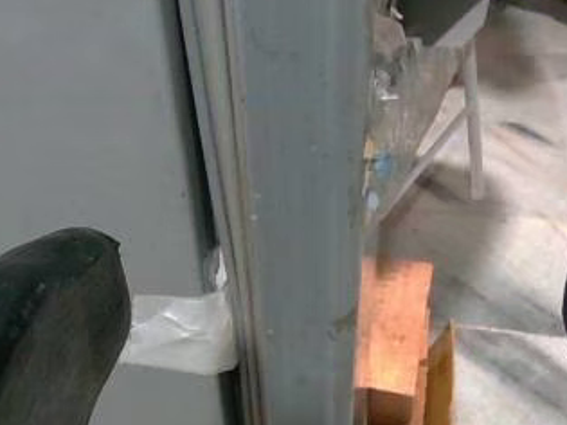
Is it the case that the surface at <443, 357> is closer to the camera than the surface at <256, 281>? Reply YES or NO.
NO

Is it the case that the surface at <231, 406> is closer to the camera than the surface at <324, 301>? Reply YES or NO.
NO

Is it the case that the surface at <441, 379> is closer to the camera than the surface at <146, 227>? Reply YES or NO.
NO

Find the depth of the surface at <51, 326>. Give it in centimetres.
Around 7.7 centimeters.

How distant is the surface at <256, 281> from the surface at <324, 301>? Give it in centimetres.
Looks like 2.2 centimeters.

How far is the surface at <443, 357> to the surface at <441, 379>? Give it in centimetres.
It comes to 3.3 centimeters.

